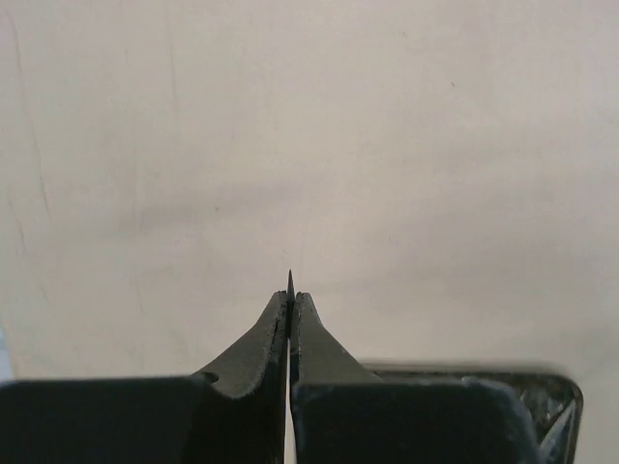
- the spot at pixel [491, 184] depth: 31.4 centimeters
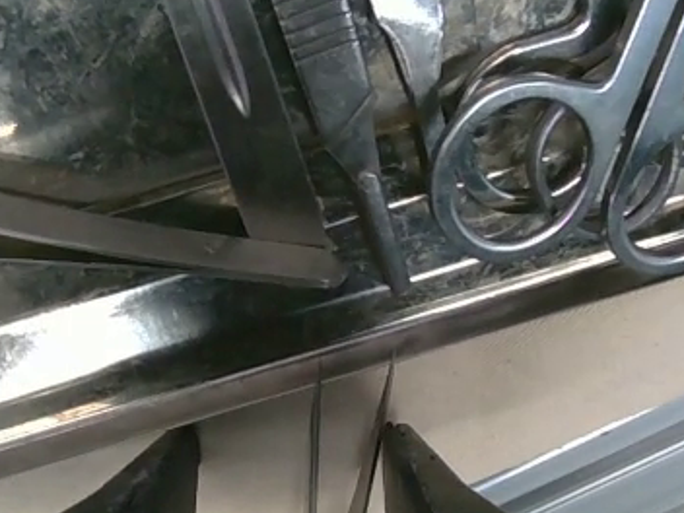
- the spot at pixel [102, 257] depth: 11.2 centimeters
